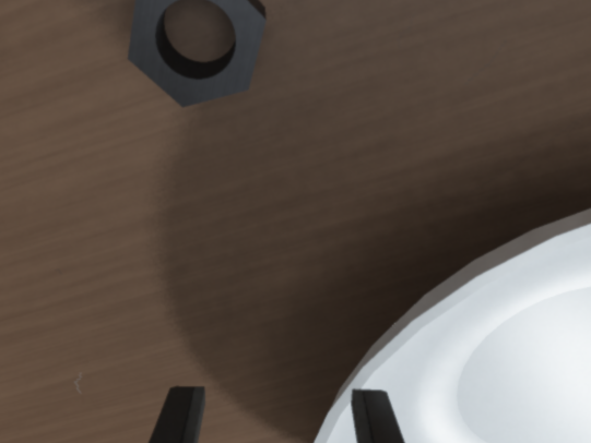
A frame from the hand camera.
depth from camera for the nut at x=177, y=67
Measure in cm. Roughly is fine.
12

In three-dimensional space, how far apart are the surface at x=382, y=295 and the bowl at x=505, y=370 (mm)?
50

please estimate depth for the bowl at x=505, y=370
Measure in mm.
184

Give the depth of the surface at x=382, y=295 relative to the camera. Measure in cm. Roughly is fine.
17

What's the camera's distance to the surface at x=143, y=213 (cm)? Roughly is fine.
15

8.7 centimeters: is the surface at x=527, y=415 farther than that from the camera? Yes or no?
yes

